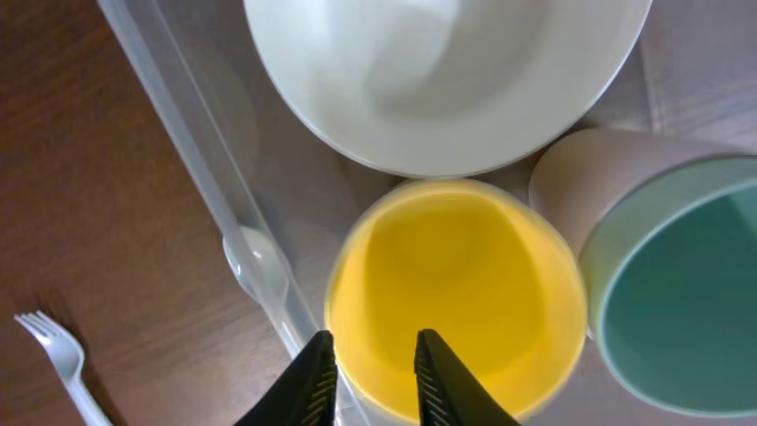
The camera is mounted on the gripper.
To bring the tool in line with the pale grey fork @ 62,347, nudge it left.
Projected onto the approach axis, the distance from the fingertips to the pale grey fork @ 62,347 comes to 12.4 centimeters.
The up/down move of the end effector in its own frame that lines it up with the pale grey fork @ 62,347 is 12.6 centimeters down.
